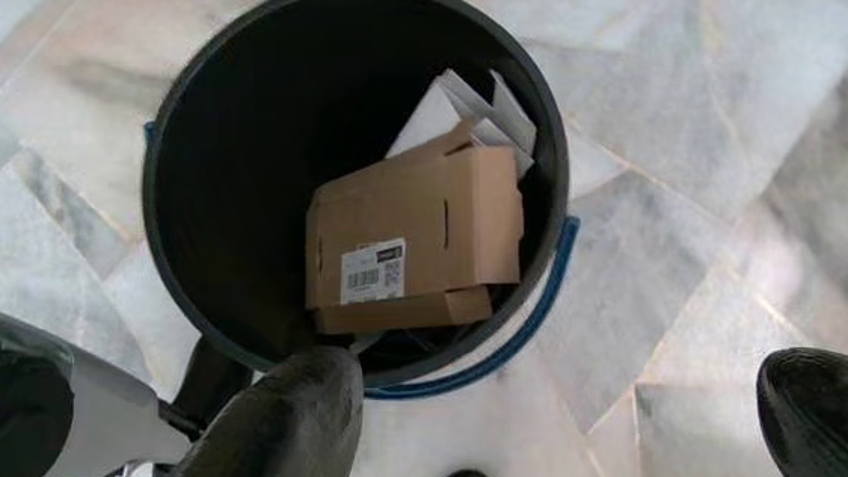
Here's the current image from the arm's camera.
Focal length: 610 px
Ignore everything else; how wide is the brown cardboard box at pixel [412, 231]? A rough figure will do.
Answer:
roughly 6 in
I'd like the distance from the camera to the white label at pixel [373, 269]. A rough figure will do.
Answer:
roughly 21 in
